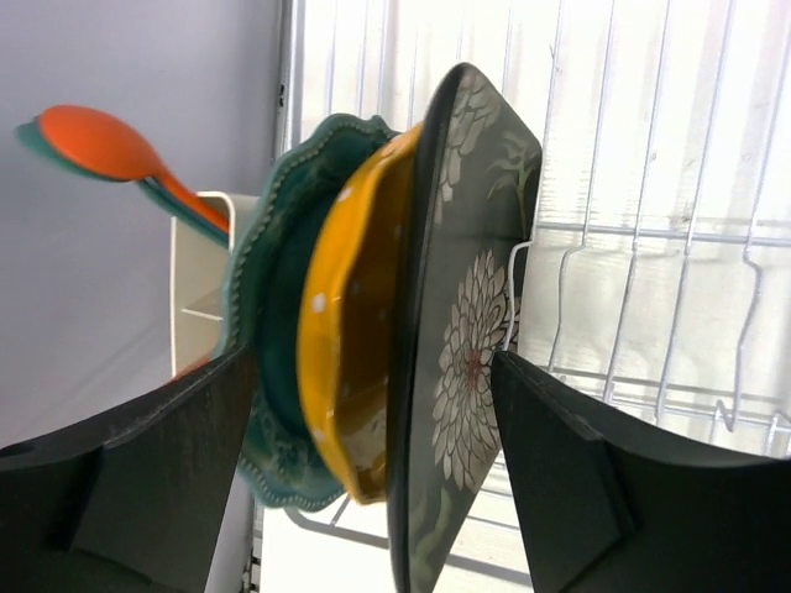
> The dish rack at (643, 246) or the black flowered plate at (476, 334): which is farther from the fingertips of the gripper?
the dish rack
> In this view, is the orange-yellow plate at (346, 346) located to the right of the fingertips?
no
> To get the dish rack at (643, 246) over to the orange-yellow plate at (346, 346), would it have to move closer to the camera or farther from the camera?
closer
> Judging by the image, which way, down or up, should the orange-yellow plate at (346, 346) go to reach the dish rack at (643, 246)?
up
